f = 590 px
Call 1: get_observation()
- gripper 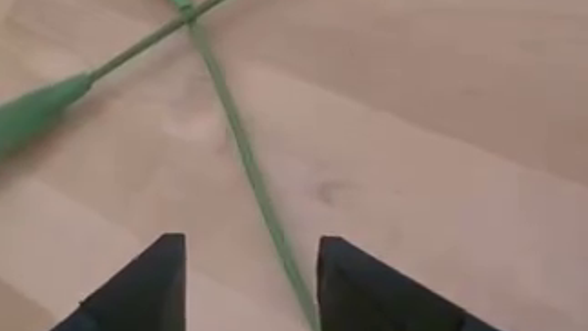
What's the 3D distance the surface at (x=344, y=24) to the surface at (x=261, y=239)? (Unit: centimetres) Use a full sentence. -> Measured in 3D, the distance from the surface at (x=344, y=24) to the surface at (x=261, y=239) is 10 cm.
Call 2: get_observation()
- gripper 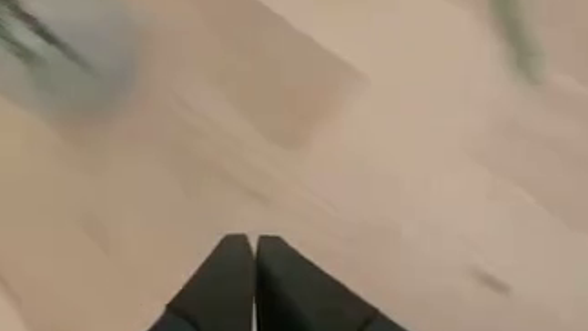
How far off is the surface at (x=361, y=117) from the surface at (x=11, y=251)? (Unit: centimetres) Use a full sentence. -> The distance from the surface at (x=11, y=251) to the surface at (x=361, y=117) is 18 cm.
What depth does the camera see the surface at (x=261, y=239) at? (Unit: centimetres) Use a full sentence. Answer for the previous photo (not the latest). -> The estimated depth of the surface at (x=261, y=239) from the camera is 24 cm.
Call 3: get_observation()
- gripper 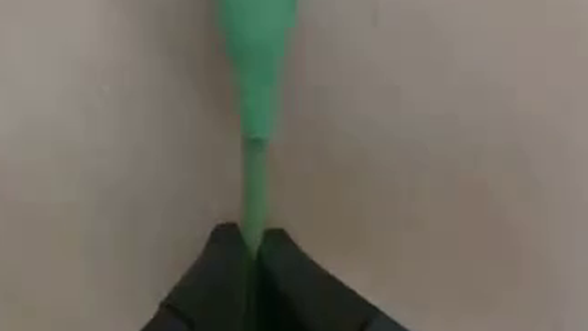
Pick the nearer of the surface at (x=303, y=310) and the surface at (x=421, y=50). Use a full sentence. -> Checking the surface at (x=303, y=310) against the surface at (x=421, y=50), the one with less depth is the surface at (x=303, y=310).
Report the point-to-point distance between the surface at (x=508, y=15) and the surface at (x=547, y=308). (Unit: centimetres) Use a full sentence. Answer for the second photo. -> The straight-line distance between the surface at (x=508, y=15) and the surface at (x=547, y=308) is 12 cm.
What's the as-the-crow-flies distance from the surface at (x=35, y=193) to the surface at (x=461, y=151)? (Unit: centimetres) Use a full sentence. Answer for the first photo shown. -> The real-world distance between the surface at (x=35, y=193) and the surface at (x=461, y=151) is approximately 19 cm.
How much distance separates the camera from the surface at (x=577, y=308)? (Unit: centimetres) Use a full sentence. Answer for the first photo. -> The picture puts the surface at (x=577, y=308) at a depth of 22 cm.
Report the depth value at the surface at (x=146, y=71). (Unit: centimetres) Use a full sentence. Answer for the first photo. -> The surface at (x=146, y=71) sits 28 cm from the camera.
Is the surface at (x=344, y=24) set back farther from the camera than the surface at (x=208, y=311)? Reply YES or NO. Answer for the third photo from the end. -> YES
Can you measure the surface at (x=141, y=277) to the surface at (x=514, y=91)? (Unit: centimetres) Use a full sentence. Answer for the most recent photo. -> The Euclidean distance from the surface at (x=141, y=277) to the surface at (x=514, y=91) measures 7 cm.
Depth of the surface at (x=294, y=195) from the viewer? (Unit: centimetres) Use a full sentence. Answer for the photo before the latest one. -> From where the picture was taken, the surface at (x=294, y=195) is about 26 cm away.
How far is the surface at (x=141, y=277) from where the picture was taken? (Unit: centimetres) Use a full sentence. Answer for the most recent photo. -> Measured from the camera, the surface at (x=141, y=277) is 10 cm away.
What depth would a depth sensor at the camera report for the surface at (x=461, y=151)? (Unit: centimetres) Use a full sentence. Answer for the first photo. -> The surface at (x=461, y=151) has a depth from the camera of 25 cm.
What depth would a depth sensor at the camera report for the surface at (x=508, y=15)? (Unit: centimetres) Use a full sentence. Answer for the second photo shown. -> The camera's distance to the surface at (x=508, y=15) comes out to 26 cm.
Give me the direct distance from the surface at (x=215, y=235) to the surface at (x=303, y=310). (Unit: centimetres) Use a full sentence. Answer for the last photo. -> The surface at (x=303, y=310) lies at a distance from the surface at (x=215, y=235) of about 3 cm.
